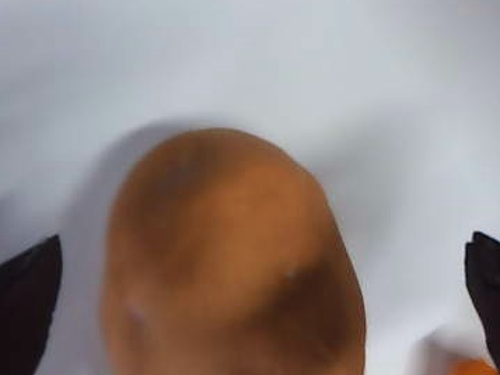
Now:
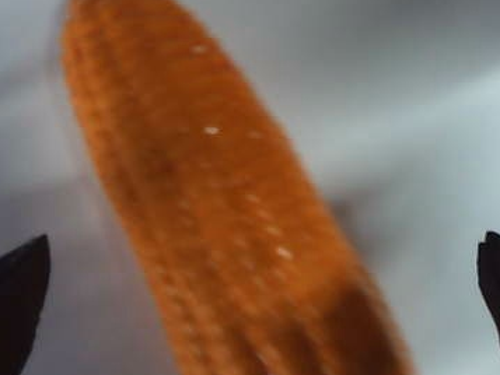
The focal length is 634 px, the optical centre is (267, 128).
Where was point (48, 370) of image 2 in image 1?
on the gripper
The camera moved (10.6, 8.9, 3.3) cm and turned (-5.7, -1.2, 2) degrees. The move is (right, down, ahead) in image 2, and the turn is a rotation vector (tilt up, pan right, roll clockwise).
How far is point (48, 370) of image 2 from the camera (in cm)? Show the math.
Same point in image 1: it moves with the camera, so can't triangulate
Depth by eye: about 8.1 cm
